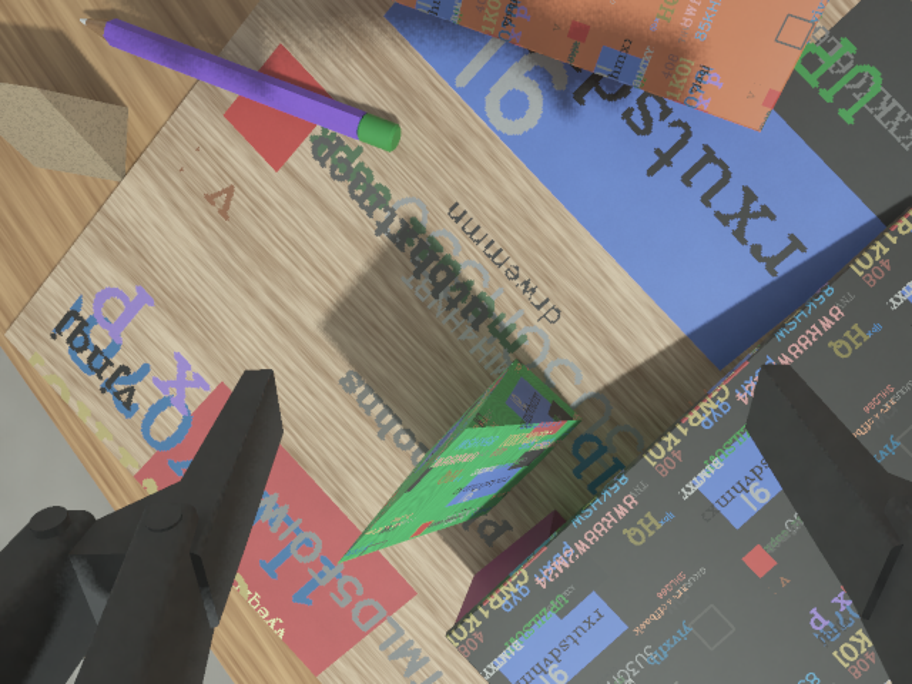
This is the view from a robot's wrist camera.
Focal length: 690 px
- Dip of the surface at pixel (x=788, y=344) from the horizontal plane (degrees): 13
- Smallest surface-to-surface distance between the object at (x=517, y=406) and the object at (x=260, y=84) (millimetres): 91
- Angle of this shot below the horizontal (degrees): 73
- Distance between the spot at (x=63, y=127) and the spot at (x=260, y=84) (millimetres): 78
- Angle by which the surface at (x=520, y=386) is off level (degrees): 90
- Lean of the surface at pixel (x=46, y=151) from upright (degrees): 33
